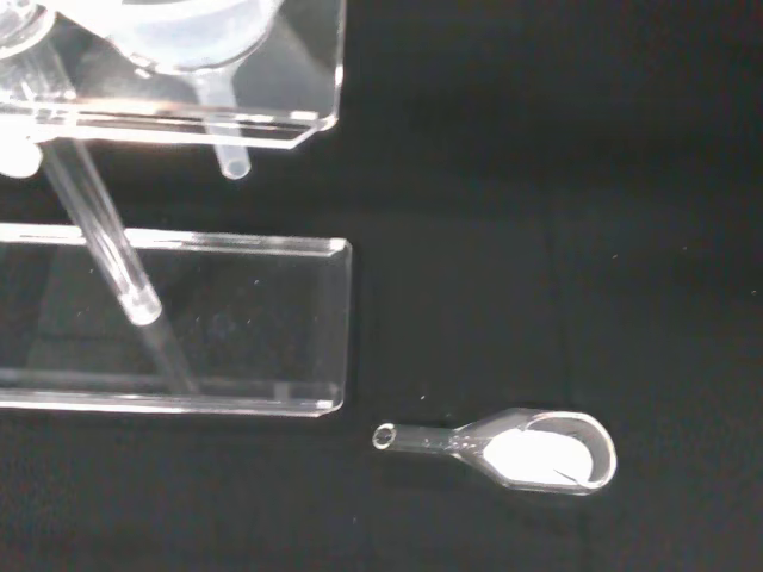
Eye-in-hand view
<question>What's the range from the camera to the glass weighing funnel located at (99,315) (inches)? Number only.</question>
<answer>14.3</answer>
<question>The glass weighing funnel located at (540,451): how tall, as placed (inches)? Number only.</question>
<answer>0.8</answer>
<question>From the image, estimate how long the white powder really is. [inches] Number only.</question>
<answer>1.9</answer>
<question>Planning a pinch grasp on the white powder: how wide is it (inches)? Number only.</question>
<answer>0.9</answer>
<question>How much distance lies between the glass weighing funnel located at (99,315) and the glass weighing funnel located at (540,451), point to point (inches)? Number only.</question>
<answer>8.7</answer>
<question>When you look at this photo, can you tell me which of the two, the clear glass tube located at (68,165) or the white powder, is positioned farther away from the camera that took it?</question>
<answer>white powder</answer>
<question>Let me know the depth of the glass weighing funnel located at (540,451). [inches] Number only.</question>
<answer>13.0</answer>
